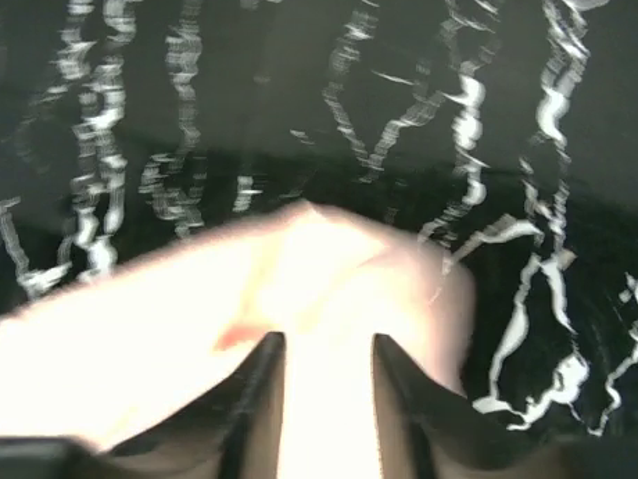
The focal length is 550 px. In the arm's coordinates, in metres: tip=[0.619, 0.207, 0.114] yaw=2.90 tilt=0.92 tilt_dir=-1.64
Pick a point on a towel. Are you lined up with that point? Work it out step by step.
Towel: pixel (129, 345)
Where the gripper would land if lowered straight down: (374, 324)
Offset right in the image ≈ -0.118 m
Offset up in the image ≈ -0.011 m
Image right, in the arm's axes = (cos(yaw), sin(yaw)) = (cos(2.90), sin(2.90)) = (-0.971, 0.239)
Image up, in the arm's axes = (-sin(yaw), cos(yaw)) = (-0.239, -0.971)
Move = offset right · image right + offset up · image up = -0.118 · (-0.971, 0.239) + (-0.011) · (-0.239, -0.971) = (0.117, -0.018) m
New position = tip + move = (0.619, 0.207) + (0.117, -0.018) = (0.736, 0.189) m
Distance to move = √(0.117² + (-0.018)²) = 0.118 m
Lined up (within 0.02 m)? 0.118 ≥ 0.02, so no
